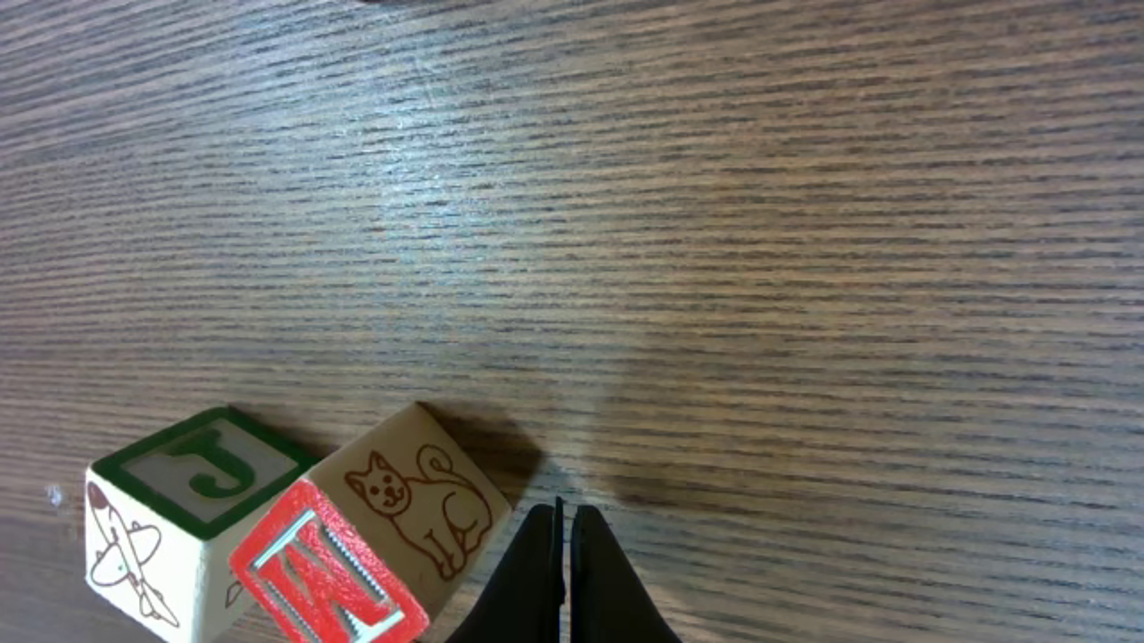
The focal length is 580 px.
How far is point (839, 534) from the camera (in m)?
0.09
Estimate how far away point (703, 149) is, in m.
0.08
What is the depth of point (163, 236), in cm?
12.4
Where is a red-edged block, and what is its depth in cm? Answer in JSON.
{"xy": [308, 568], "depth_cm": 8.7}
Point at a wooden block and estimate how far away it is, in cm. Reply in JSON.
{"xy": [354, 559], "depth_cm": 8.4}
